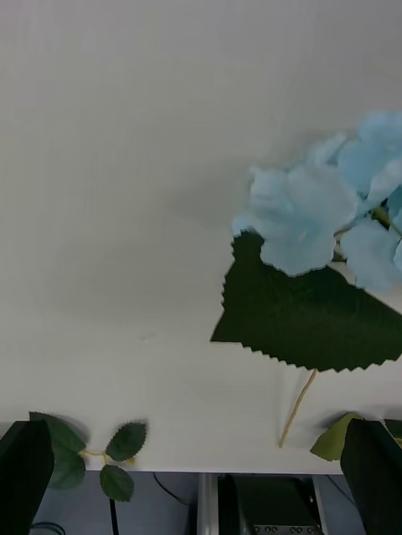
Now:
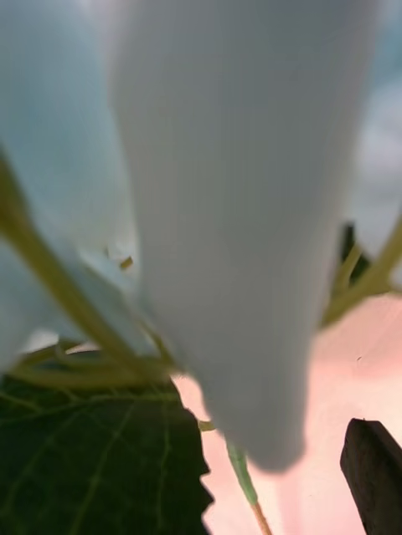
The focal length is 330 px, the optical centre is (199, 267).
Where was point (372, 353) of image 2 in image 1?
out of view
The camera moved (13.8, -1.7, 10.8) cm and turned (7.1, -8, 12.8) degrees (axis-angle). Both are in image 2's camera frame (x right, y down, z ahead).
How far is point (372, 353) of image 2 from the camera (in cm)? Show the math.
In image 1: out of view, so can't triangulate
Estimated depth ≈ 12.5 cm
